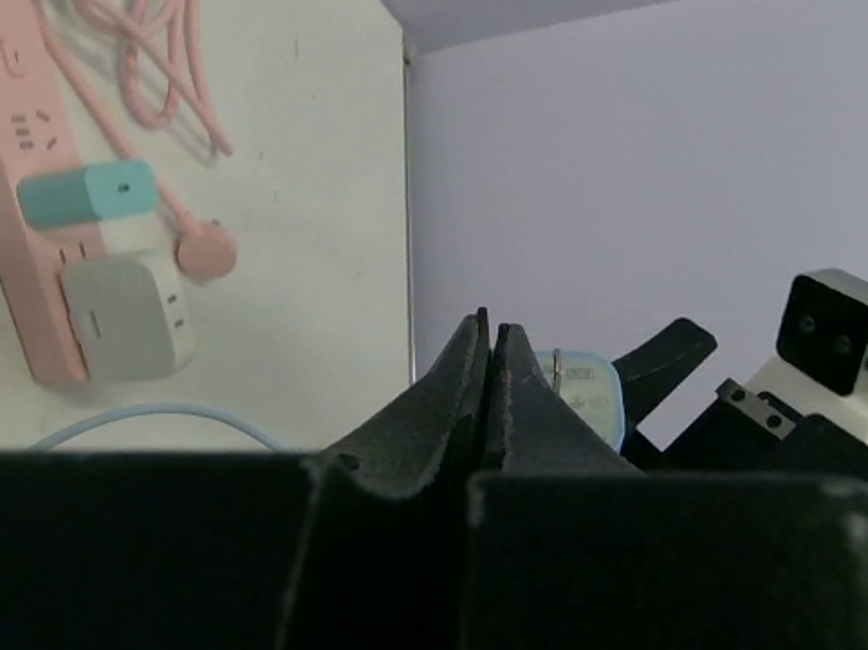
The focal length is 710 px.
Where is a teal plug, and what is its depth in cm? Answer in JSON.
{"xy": [105, 192], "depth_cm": 33.6}
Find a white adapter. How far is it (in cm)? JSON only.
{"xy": [134, 329], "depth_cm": 34.6}
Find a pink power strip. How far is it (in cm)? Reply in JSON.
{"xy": [9, 116], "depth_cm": 33.7}
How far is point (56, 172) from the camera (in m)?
0.335
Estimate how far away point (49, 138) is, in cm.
35.6
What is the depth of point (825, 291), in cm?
28.6
